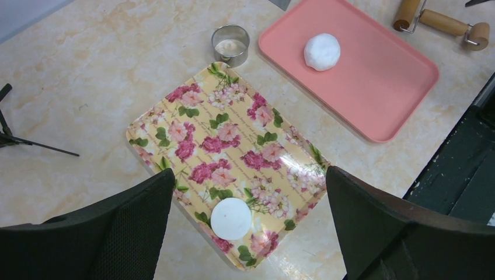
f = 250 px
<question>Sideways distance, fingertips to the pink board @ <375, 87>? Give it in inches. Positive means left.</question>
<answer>-9</answer>
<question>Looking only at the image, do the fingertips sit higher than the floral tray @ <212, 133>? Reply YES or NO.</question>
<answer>NO</answer>
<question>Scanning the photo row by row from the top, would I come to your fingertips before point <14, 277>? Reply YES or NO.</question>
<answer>YES</answer>
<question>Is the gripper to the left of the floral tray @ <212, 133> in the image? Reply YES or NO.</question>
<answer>NO</answer>
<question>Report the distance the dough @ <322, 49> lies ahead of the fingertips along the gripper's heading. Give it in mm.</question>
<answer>333</answer>
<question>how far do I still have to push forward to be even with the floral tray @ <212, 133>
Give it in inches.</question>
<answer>8</answer>
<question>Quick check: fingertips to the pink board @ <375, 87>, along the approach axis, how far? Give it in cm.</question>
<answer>30</answer>
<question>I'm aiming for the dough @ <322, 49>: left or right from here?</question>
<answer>right</answer>
